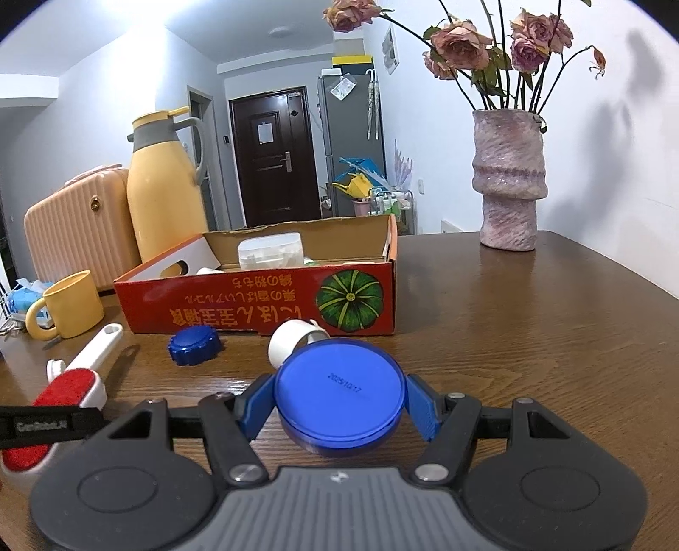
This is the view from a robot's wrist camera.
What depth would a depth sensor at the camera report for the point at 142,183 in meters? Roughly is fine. 0.44
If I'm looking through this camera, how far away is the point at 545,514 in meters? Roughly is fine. 0.04
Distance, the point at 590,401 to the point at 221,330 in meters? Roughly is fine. 0.35
